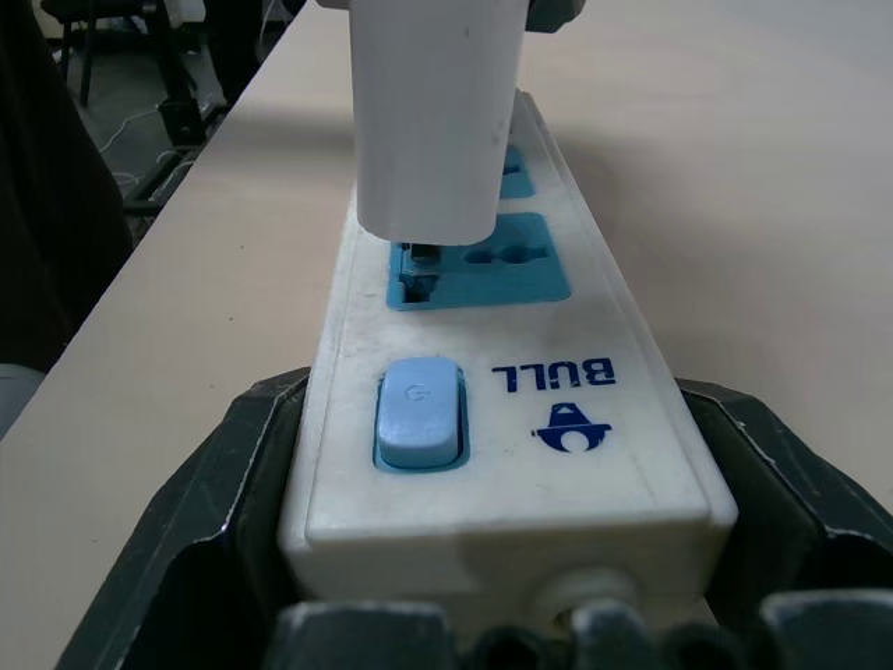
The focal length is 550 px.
select left or right: which way must the power strip move to be horizontally centred in the image?
A) left B) right
-> A
In image coordinates, is the power strip located right or left of the blue button?
A) left B) right
-> B
